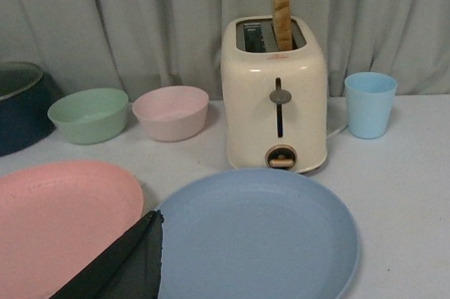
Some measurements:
<question>Suppose the planner mirrors the frame horizontally. Which side, right or left, holds the dark pot located at (3, 102)?</question>
<answer>Right.</answer>
<question>Suppose someone mistakenly exchanged the positions of the light blue cup located at (374, 108) and the cream toaster located at (275, 93). Would the cream toaster located at (275, 93) end up on the left or right of the light blue cup located at (374, 108) from this camera's view?</question>
<answer>Right.</answer>
<question>Trimming the picture from its right side, which would disappear sooner: the cream toaster located at (275, 93) or the light blue cup located at (374, 108)?</question>
<answer>The light blue cup.</answer>
<question>Turning the photo upside down by spinning it 180 degrees, on which side would the dark pot located at (3, 102) appear, right or left?</question>
<answer>Right.</answer>
